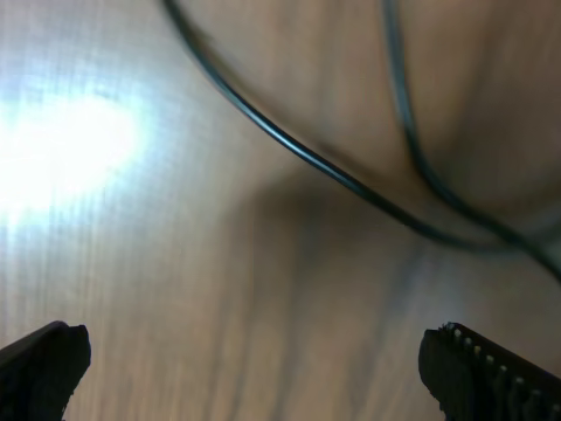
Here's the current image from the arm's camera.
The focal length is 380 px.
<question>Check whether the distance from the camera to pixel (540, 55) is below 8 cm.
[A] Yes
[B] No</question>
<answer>B</answer>
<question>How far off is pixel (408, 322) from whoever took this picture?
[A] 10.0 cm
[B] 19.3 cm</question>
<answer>B</answer>
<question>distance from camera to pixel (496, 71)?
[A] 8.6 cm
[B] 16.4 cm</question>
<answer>B</answer>
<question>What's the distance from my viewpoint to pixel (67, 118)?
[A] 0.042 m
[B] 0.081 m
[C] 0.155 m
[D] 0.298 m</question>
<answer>C</answer>
